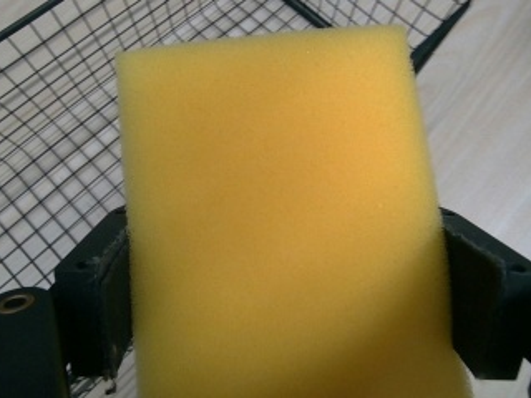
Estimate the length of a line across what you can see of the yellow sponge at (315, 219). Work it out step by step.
Actual size ≈ 6.9 cm
Edges: (129, 234), (437, 210)
Size in the image = √((437 − 129)² + (234 − 210)²) = 309 px
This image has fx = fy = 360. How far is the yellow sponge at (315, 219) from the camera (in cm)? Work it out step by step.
Depth = focal length × actual size ÷ size in the image = 360 × 6.9 ÷ 309 = 8.0 cm
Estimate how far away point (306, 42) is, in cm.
8.0
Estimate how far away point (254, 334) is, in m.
0.074
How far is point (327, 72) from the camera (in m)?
0.080
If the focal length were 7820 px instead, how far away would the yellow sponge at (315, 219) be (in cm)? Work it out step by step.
Depth = focal length × actual size ÷ size in the image = 7820 × 6.9 ÷ 309 = 174.6 cm
